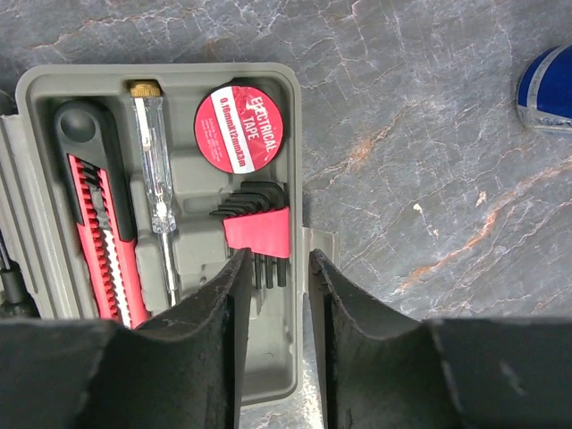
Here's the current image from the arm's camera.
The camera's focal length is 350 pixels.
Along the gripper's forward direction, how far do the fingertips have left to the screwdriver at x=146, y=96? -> 6.1 cm
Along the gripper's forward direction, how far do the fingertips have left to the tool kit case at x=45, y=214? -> 2.3 cm
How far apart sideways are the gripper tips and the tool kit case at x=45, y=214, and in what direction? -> 10.9 cm to the left
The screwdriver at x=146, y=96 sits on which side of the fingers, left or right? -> left
